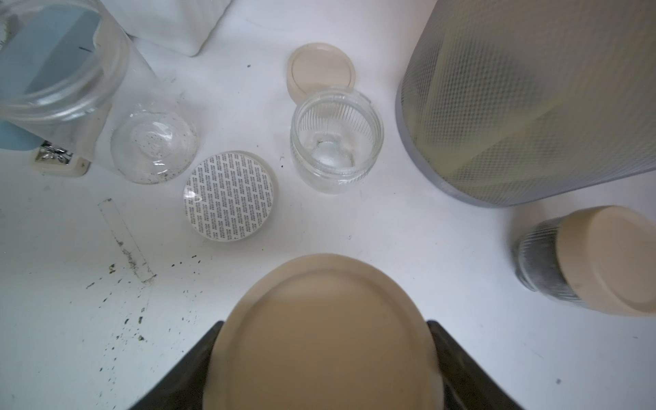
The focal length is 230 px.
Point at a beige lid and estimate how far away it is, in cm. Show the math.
Pixel: (321, 70)
Edges: (286, 78), (350, 59)
Apparent span = sqrt((350 - 286)^2 + (78 - 59)^2) = 67 px
Real span: about 8.2 cm
Distance = focal length * real span / apparent span = 230 * 8.2 / 67 = 28.1 cm
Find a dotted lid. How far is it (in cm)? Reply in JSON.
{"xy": [230, 197], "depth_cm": 22.1}
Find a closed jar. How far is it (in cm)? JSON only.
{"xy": [586, 262], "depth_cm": 17.6}
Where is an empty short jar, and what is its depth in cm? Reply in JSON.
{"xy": [337, 141], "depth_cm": 26.0}
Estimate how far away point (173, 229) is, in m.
0.21
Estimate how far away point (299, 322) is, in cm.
7.8
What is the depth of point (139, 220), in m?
0.21
